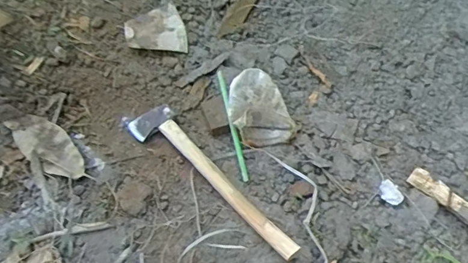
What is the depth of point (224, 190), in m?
0.666
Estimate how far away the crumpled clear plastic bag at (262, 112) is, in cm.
77.9
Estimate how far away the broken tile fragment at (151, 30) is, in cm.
85.4
